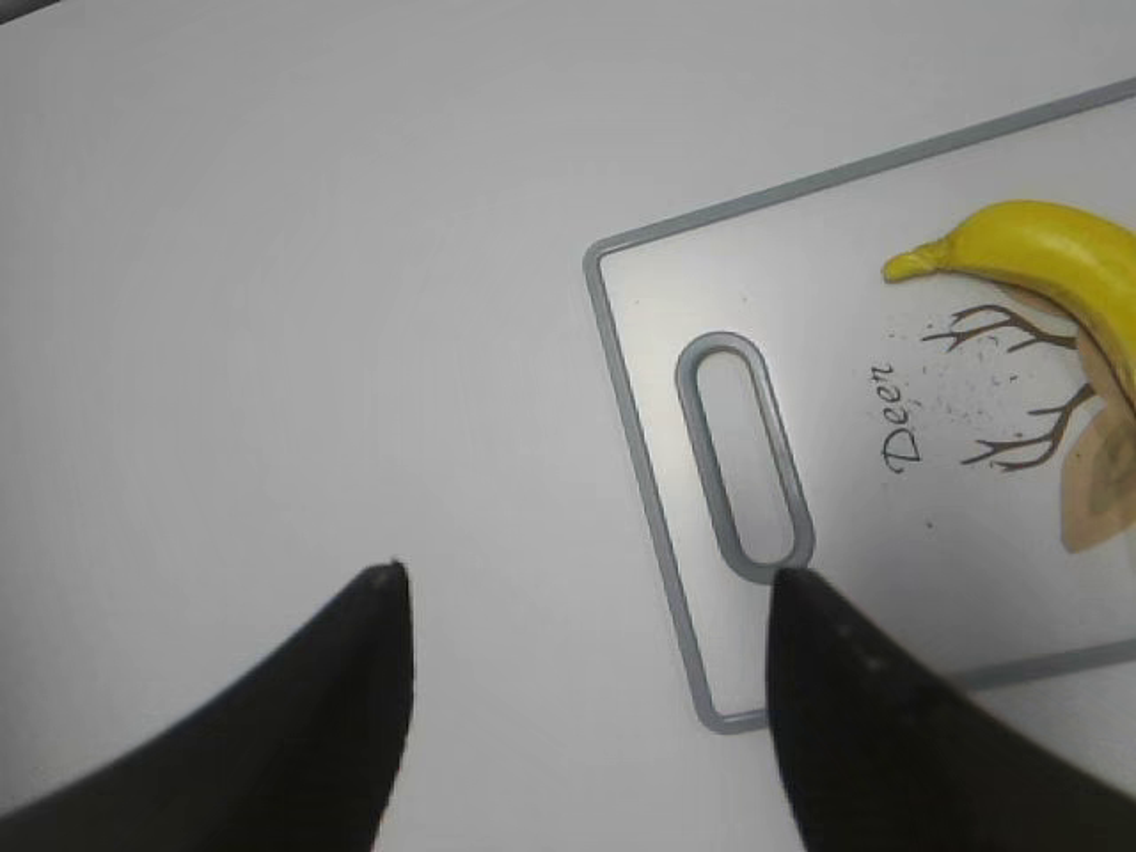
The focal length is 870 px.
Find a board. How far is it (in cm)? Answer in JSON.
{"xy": [781, 231], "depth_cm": 38.2}
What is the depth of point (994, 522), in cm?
35.2
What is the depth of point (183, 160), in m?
0.460
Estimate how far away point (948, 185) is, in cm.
36.8
